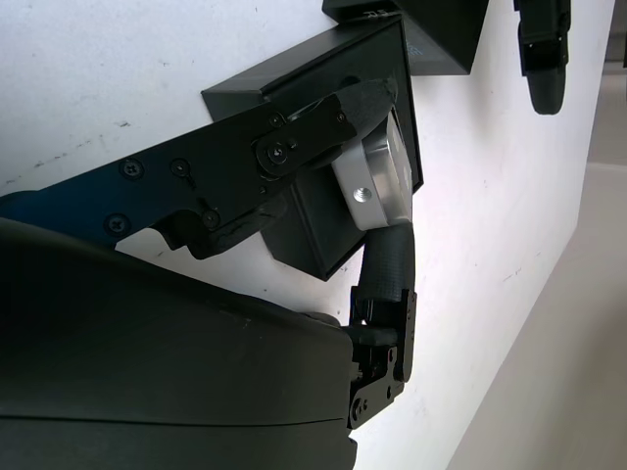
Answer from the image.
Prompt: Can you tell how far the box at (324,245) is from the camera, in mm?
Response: 166 mm

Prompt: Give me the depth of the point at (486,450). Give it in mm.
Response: 600 mm

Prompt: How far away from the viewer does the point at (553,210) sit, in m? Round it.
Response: 0.64 m

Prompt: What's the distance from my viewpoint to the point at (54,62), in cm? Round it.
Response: 11 cm

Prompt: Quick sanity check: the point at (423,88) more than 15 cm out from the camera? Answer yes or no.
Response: yes

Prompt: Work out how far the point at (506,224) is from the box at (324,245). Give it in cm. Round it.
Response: 39 cm

